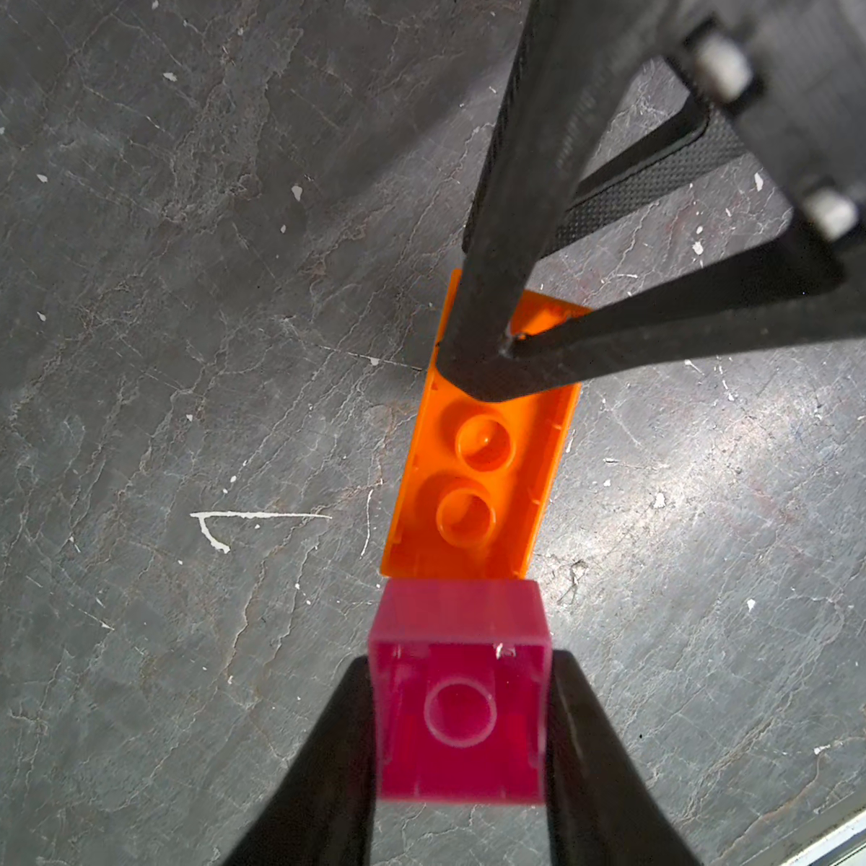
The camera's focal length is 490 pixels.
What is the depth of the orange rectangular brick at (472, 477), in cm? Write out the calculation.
Real size ~ 3.2 cm
Edges: (406, 462), (547, 496)
Size in pixels = sqrt((547 - 406)**2 + (496 - 462)**2) = 145 px
Distance from the camera = focal length * real size / size in pixels = 490 * 3.2 / 145 = 10.8 cm
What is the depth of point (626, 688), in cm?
25.3
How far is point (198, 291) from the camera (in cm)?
22.4
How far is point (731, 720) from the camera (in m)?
0.255
